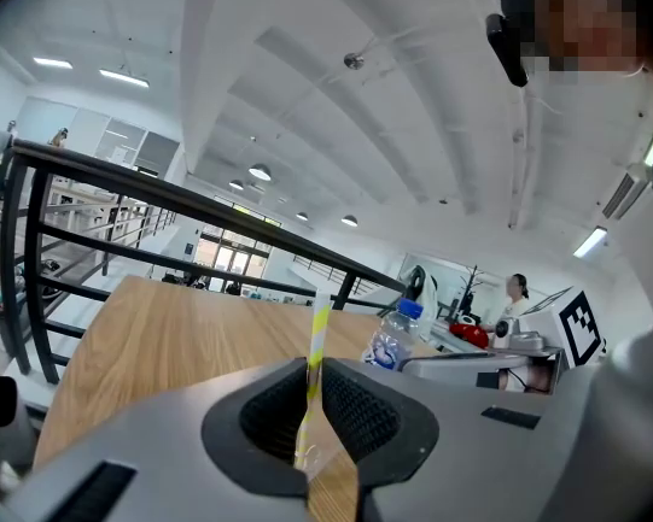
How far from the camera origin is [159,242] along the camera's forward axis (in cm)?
344.1

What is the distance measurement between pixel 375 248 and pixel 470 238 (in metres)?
3.289

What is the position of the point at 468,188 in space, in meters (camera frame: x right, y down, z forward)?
(3.517, -1.826, 3.777)

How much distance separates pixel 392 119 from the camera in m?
3.018

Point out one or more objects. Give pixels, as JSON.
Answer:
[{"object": "straw", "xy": [319, 341]}]

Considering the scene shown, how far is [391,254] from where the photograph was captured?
6664mm

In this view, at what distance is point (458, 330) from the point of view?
65.82 inches

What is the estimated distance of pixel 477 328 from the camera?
1.554m

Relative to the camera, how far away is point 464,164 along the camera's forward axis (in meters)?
3.163

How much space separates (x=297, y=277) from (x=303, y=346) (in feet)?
25.159

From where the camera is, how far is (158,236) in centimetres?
346.6

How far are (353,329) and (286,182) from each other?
24.747 ft

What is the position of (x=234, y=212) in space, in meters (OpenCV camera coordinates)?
(-0.320, -0.174, 0.590)

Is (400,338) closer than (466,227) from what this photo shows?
Yes

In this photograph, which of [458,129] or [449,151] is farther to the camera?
[449,151]

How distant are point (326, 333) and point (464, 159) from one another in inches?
173.81

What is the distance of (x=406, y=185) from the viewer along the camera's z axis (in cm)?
487.0

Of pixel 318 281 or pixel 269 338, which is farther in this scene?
pixel 318 281
